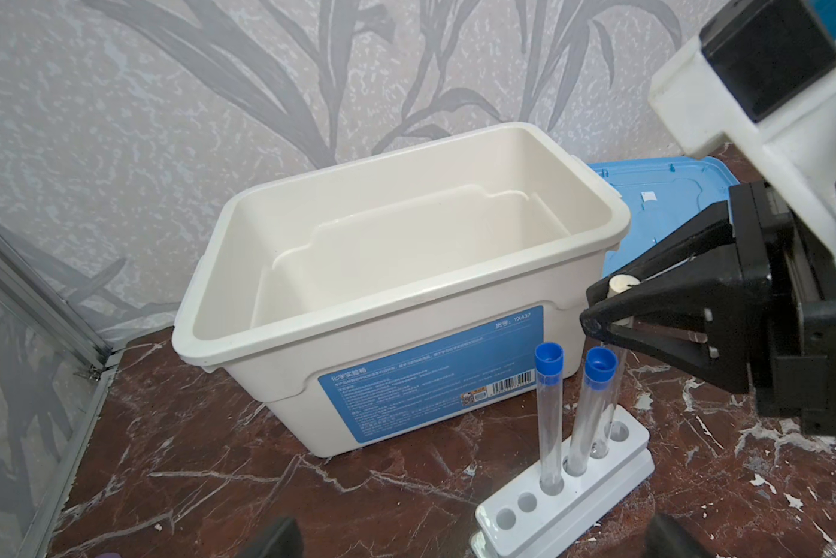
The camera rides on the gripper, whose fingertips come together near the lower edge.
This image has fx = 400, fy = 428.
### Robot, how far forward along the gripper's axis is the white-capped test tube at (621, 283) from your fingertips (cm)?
13.0 centimeters

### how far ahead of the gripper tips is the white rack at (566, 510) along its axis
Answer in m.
0.130 meters

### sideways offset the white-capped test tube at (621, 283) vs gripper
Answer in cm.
7.9 centimeters to the right

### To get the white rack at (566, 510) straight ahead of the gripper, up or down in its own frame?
down

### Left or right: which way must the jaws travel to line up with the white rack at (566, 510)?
right

